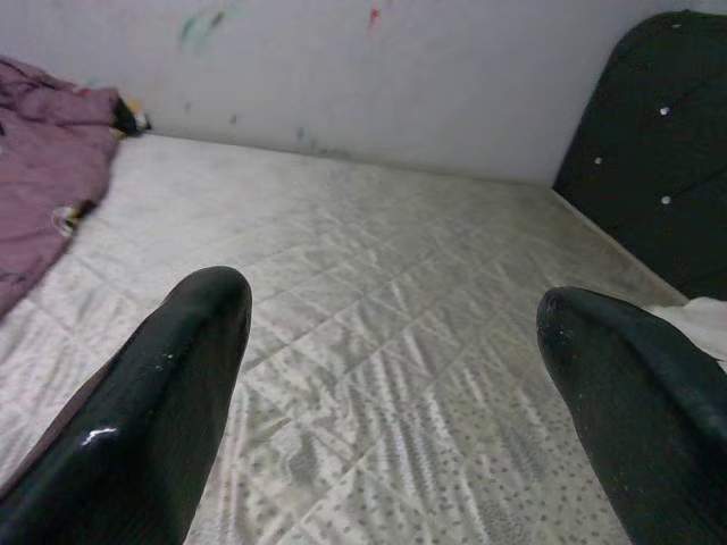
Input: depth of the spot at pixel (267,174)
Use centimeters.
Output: 112.9 centimeters
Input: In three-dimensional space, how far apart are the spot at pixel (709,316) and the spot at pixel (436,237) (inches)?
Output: 20.2 inches
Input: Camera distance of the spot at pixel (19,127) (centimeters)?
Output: 96.4 centimeters
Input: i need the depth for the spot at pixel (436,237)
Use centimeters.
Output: 103.1 centimeters
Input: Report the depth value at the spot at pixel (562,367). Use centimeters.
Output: 9.3 centimeters
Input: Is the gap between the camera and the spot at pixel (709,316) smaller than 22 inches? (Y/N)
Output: N
